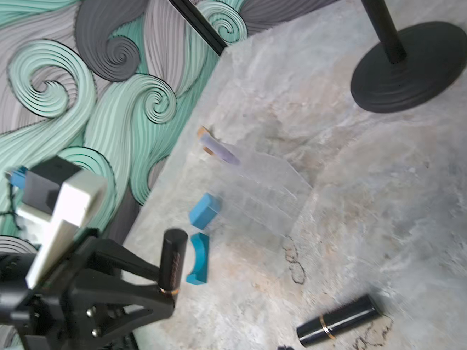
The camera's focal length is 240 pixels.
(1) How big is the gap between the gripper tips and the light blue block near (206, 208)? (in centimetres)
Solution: 30.4
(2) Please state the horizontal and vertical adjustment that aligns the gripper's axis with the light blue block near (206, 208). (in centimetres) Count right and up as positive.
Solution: 0.1, -12.8
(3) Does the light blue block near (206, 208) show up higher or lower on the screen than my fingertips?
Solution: higher
